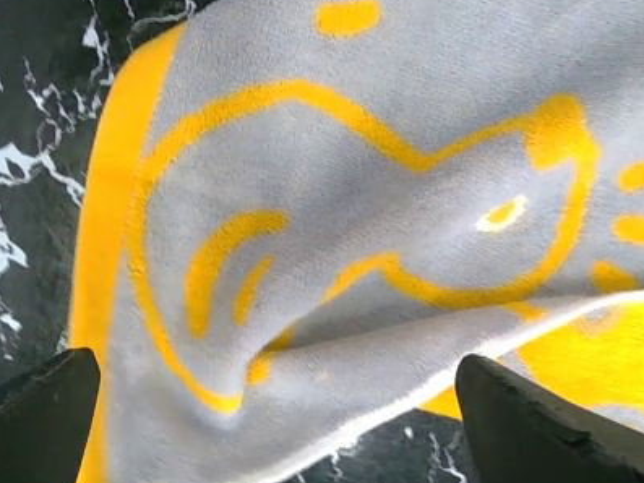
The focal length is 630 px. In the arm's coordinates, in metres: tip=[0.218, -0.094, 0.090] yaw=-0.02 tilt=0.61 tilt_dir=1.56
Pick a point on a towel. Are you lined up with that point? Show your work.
Towel: pixel (485, 125)
Where the gripper would land if lowered straight down: (279, 296)
Offset right in the image ≈ 0.068 m
Offset up in the image ≈ 0.058 m
Image right, in the arm's axes = (cos(yaw), sin(yaw)) = (cos(-0.02), sin(-0.02)) = (1.000, -0.020)
Image up, in the arm's axes = (-sin(yaw), cos(yaw)) = (0.020, 1.000)
Move = offset right × image right + offset up × image up = 0.068 × (1.000, -0.020) + 0.058 × (0.020, 1.000) = (0.069, 0.057) m
New position = tip + move = (0.218, -0.094) + (0.069, 0.057) = (0.287, -0.037) m
Distance to move = √(0.069² + 0.057²) = 0.089 m
Lined up (within 0.02 m)? 0.089 ≥ 0.02, so no
